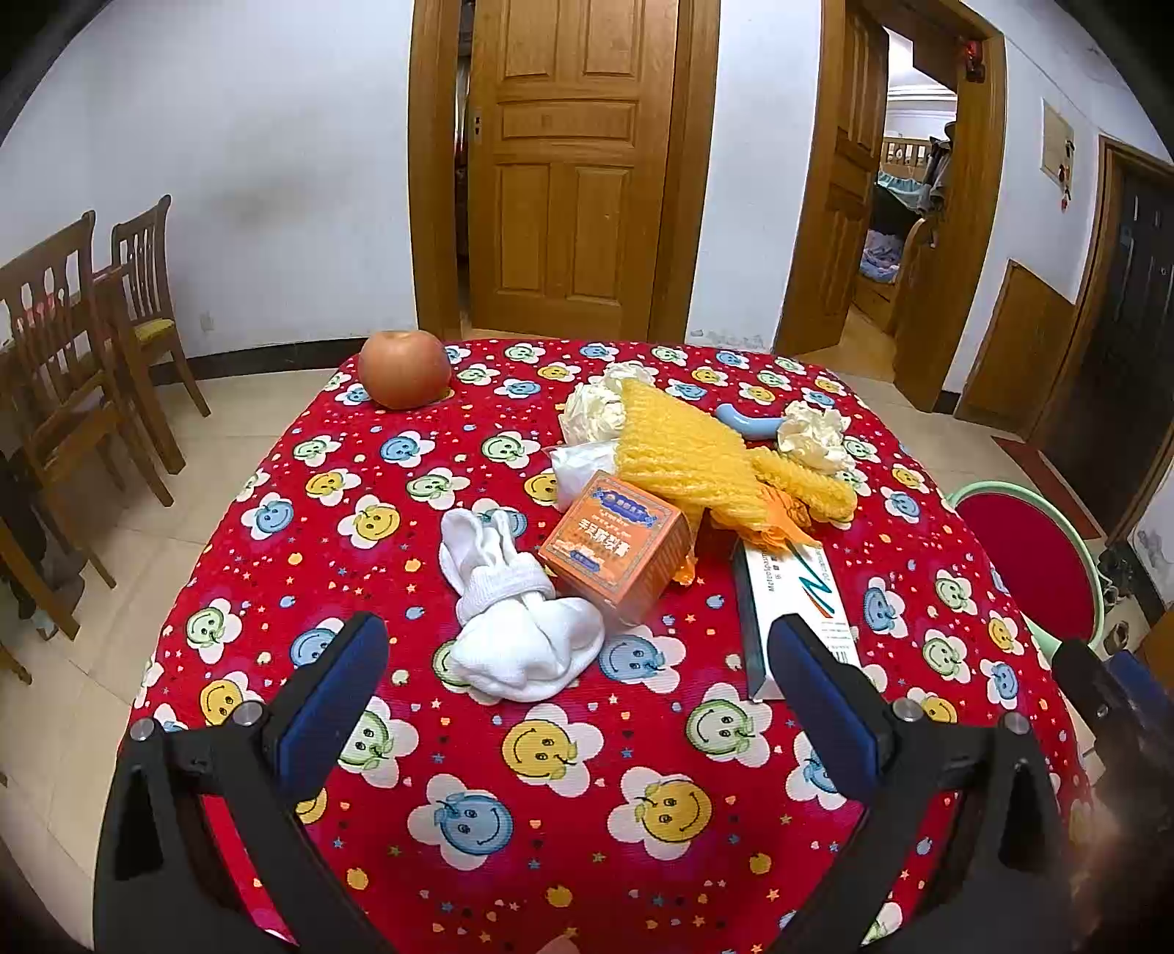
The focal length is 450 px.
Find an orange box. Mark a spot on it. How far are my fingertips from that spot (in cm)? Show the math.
Where the fingertips would meet: pixel (579, 603), depth ≈ 13.1 cm
Orange box: pixel (617, 548), depth ≈ 18.0 cm
Ahead = object depth - fingertip depth = 18.0 - 13.1 = 4.9 cm
Right of the fingertips ≈ 1.5 cm
Down from the fingertips ≈ -1.0 cm
Total distance = √(ahead² + right² + down²) = √(4.9² + 1.5² + (-1.0)²) = 5.2 cm
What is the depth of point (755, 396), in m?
0.390
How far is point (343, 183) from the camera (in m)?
1.135
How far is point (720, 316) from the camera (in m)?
1.489
